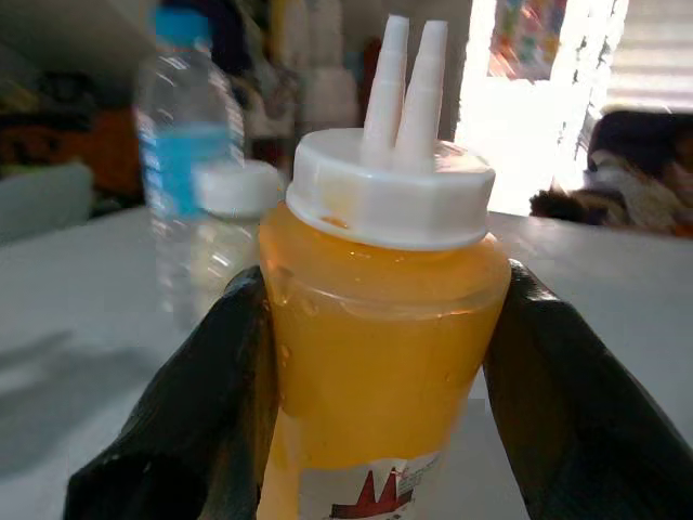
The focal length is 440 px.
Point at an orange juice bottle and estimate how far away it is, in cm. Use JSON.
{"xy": [386, 273], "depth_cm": 6.8}
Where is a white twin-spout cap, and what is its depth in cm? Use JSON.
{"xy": [383, 184], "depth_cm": 6.3}
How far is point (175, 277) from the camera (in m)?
0.309
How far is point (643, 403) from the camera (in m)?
0.060
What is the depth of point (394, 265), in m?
0.069
